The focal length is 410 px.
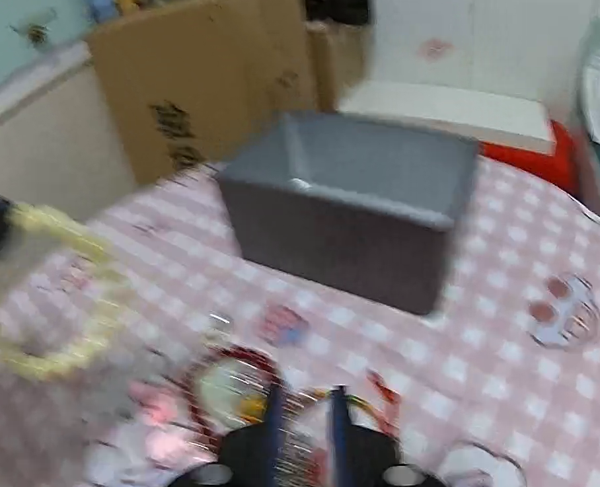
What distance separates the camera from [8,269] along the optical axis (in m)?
0.784

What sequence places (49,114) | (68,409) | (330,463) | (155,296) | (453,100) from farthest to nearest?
(453,100)
(49,114)
(155,296)
(68,409)
(330,463)

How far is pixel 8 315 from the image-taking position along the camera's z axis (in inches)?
10.62

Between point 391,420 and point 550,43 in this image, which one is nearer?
point 391,420

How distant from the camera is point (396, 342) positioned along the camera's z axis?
20.9cm

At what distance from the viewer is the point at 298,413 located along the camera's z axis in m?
0.186

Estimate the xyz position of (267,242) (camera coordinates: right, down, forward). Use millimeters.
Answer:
(-19, -1, 248)

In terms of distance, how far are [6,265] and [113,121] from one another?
464 millimetres

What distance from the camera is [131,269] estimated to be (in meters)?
0.286

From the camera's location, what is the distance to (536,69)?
1.087m

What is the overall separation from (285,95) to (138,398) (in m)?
0.841

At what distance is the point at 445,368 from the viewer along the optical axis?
0.193 m

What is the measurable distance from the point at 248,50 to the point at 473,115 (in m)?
0.692

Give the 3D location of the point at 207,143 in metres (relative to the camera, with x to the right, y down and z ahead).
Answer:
(-0.213, -0.236, 0.915)

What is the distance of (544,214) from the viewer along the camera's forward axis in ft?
0.883

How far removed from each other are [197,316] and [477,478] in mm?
181

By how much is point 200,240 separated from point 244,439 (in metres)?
0.225

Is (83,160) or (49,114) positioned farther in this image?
(83,160)

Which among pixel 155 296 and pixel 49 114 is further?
pixel 49 114

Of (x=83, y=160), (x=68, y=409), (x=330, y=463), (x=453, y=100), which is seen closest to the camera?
(x=330, y=463)

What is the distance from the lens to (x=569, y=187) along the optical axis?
95.8 cm

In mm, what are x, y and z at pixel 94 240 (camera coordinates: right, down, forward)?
(-69, -3, 126)

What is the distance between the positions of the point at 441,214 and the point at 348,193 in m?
0.047
